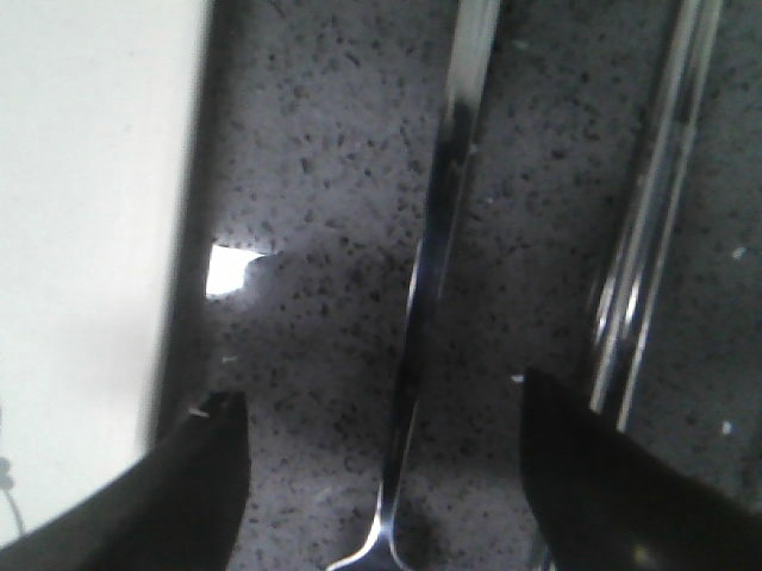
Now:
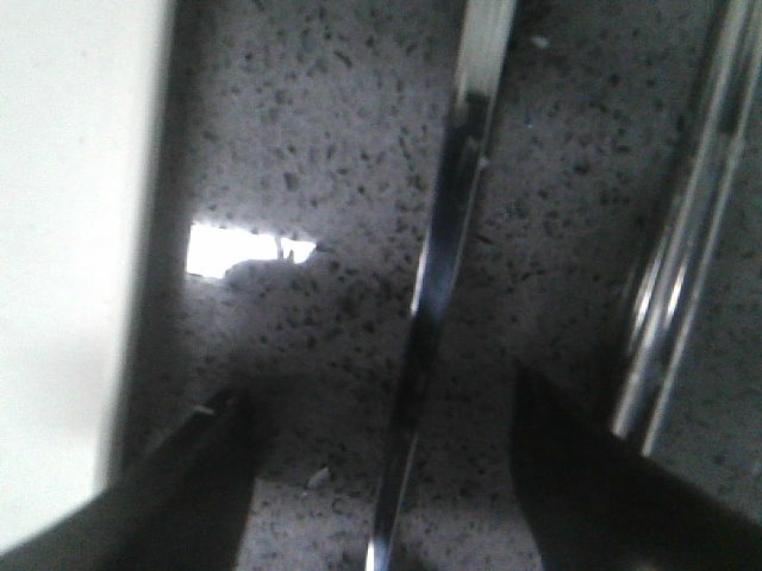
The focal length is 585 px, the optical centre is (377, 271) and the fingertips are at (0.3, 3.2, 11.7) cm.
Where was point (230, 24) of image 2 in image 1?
[256, 29]
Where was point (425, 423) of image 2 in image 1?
[427, 386]
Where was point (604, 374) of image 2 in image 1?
[583, 337]
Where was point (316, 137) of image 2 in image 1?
[328, 126]
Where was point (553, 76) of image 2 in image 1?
[532, 74]
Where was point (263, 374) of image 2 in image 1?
[282, 339]
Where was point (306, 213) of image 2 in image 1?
[320, 193]
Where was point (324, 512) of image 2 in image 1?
[337, 469]
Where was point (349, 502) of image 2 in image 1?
[360, 460]
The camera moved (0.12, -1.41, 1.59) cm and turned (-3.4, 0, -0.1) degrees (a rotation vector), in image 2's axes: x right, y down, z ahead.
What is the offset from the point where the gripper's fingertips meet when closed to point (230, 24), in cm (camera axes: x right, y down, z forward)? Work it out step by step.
Match in image 1: (256, 29)
Lens distortion: small
Without the rotation = (256, 29) rotated by (3.4, 0, 0.1) degrees = (253, -13)
Shift in y = -13 − 24 = -37 px
Pixels from centre = -13 − 271 = -284 px
Depth = (focal length × move down − pixels from centre × move ahead) ÷ shift = (585 × (-1.41) − (-284) × 1.59) ÷ (-37) = (-824.85 − (-451.56)) ÷ (-37) = -373.29 ÷ (-37) = 10.1 cm
Right of the camera = (x − centre x) × depth ÷ focal length = (230 − 377) × 10.1 ÷ 585 = -2.5 cm
Down from the camera = (y − centre y) × depth ÷ focal length = (24 − 271) × 10.1 ÷ 585 = -4.3 cm
From the fingertips = (right, down, depth) − fingertips = (-2.5, -4.3, 10.1) − (0.3, 3.2, 11.7) = (-2.8, -7.5, -1.6) cm
Is that point where the fingertips would close? no
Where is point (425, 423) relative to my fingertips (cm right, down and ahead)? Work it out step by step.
Match in image 1: (427, 386)
Lens distortion: small
Without the rotation = (427, 386) rotated by (3.4, 0, 0.1) degrees = (426, 350)
Shift in y = 350 − 423 = -73 px
Pixels from centre = 350 − 271 = 79 px
Depth = (focal length × move down − pixels from centre × move ahead) ÷ shift = (585 × (-1.41) − 79 × 1.59) ÷ (-73) = (-824.85 − 125.61) ÷ (-73) = -950.46 ÷ (-73) = 13.0 cm
Right of the camera = (x − centre x) × depth ÷ focal length = (425 − 377) × 13.0 ÷ 585 = 1.1 cm
Down from the camera = (y − centre y) × depth ÷ focal length = (423 − 271) × 13.0 ÷ 585 = 3.4 cm
From the fingertips = (right, down, depth) − fingertips = (1.1, 3.4, 13.0) − (0.3, 3.2, 11.7) = (0.8, 0.2, 1.3) cm
Is that point where the fingertips would close? maybe
